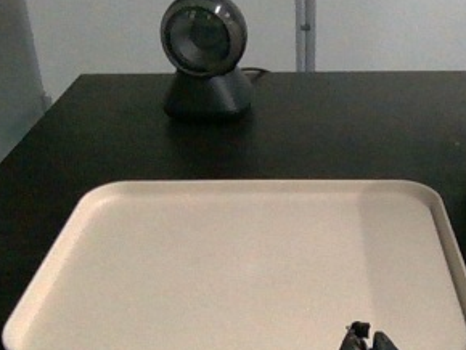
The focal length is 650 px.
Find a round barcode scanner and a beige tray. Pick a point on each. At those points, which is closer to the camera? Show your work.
Round barcode scanner: at (203, 31), depth ≈ 68.6 cm
Beige tray: at (164, 273), depth ≈ 47.6 cm
Comparison: 47.6 < 68.6
Answer: beige tray
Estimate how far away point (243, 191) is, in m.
0.574
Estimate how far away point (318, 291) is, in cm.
45.4
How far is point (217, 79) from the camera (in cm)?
70.8
